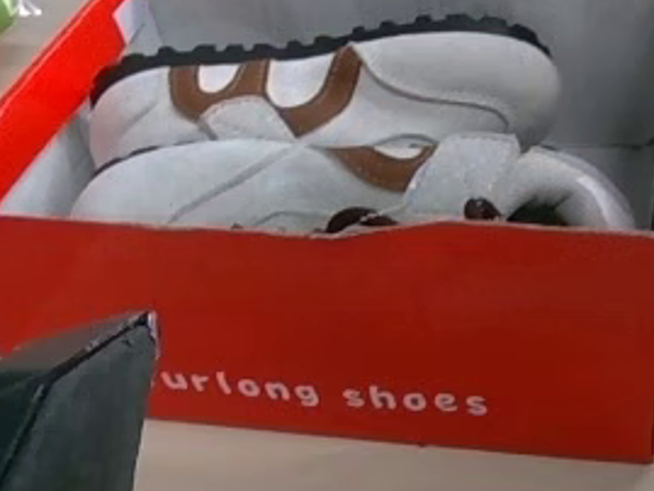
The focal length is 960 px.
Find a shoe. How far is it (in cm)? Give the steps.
Location: (431, 78)
Opposite edges: (94, 99), (558, 78)
Span in the image = sqrt((558 - 94)^2 + (99 - 78)^2) = 464 px
Actual span: about 15.2 cm
Distance from the camera = focal length * actual span / span in the image = 960 * 15.2 / 464 = 31.4 cm
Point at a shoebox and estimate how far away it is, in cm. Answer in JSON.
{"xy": [506, 336], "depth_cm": 22.8}
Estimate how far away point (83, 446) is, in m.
0.080
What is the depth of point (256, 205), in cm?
26.2
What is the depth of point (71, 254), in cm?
24.3
